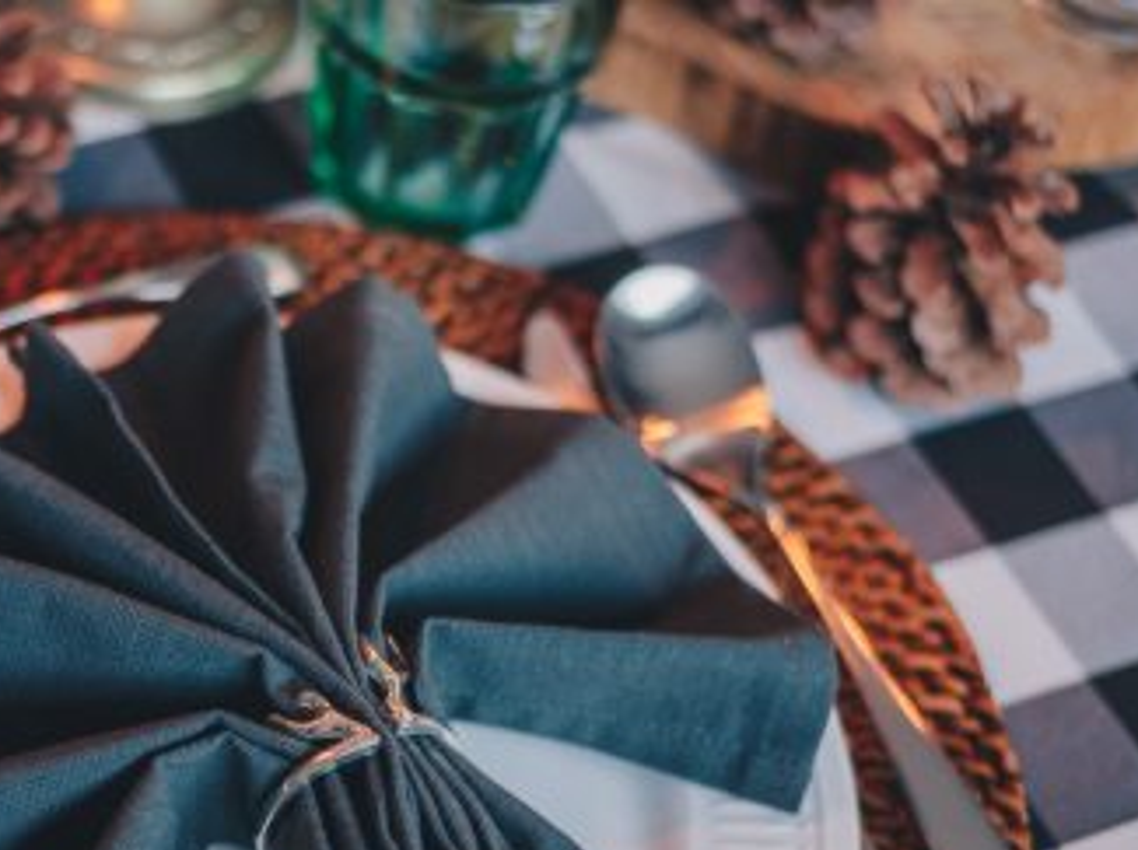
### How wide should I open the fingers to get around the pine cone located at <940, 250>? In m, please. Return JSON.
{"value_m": 0.065}

